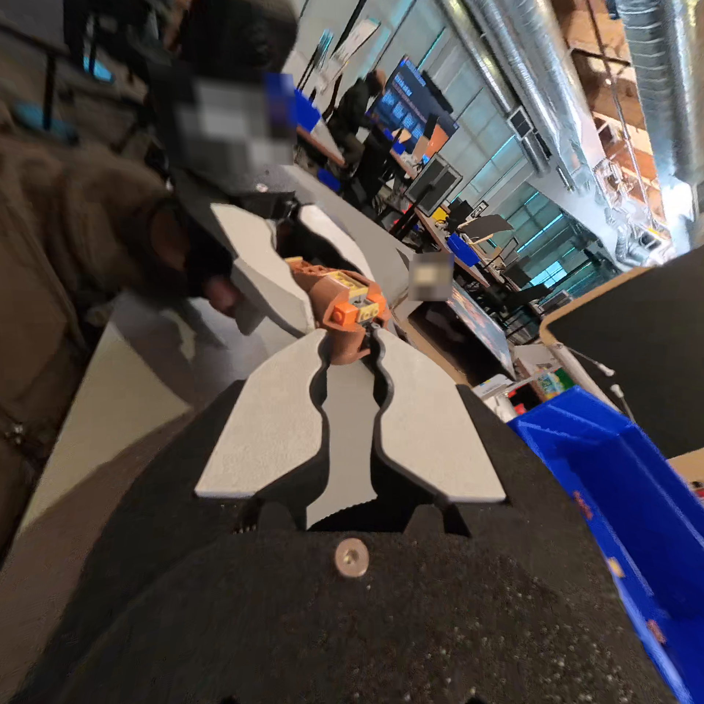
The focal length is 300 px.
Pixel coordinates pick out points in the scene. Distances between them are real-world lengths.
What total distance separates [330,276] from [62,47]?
2.555 ft

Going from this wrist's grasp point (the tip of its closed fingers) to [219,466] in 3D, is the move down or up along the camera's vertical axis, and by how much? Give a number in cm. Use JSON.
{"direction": "down", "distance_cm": 3.5}

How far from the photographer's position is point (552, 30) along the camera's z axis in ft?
12.177

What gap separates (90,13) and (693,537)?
8.913 feet

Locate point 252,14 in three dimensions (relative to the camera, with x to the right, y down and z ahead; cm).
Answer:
(-4.5, -15.2, 13.3)

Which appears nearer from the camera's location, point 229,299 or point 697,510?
point 229,299

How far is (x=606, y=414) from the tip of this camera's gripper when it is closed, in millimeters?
337

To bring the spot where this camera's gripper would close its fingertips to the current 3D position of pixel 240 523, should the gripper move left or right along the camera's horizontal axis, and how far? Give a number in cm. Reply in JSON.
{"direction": "left", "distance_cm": 2.2}

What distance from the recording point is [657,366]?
0.501 m

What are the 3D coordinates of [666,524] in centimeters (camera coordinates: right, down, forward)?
(38.2, 21.0, 35.9)

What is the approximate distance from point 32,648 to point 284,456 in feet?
0.495

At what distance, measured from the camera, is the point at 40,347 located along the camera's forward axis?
0.158 meters

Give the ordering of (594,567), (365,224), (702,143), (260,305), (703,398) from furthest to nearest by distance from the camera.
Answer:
(702,143) > (365,224) > (703,398) > (260,305) > (594,567)

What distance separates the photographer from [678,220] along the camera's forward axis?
3.761 m

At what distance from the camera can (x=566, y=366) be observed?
568 millimetres

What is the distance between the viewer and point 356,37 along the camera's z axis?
1813 millimetres

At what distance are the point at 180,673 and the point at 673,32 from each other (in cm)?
387.7

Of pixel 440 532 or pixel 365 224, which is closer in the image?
pixel 440 532

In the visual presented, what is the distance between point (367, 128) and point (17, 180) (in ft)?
15.062

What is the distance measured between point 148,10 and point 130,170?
2.101 meters

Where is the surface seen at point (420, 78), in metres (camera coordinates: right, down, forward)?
(1.163, -4.622, 4.994)

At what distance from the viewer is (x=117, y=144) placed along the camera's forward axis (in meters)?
1.694

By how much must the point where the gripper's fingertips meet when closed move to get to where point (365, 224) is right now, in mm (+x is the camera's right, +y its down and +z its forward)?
(38, -351, 689)

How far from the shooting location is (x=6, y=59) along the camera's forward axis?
5.160 ft

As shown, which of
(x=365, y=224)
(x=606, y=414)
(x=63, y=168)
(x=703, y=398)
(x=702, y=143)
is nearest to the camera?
(x=63, y=168)

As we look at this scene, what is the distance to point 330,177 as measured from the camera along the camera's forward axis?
3905 millimetres

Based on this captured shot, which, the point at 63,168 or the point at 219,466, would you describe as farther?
the point at 63,168
